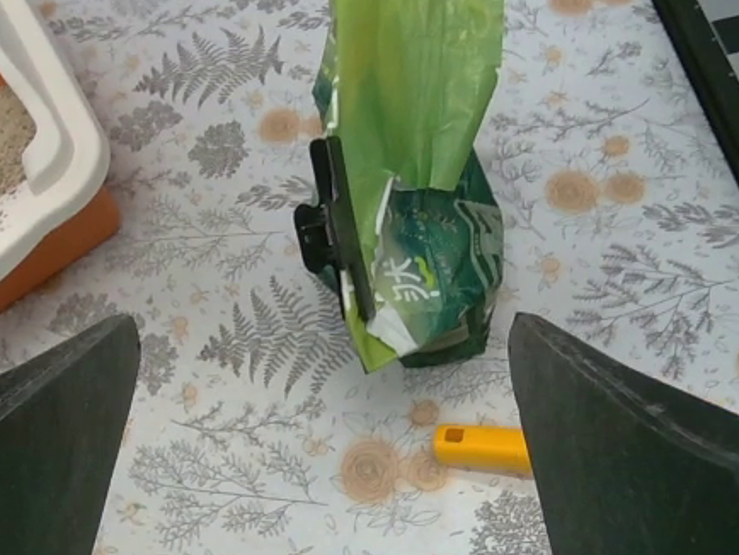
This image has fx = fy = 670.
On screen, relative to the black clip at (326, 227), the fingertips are lower.
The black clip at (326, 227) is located 0.199 m from the end effector's fingertips.
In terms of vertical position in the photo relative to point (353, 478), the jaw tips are further up.
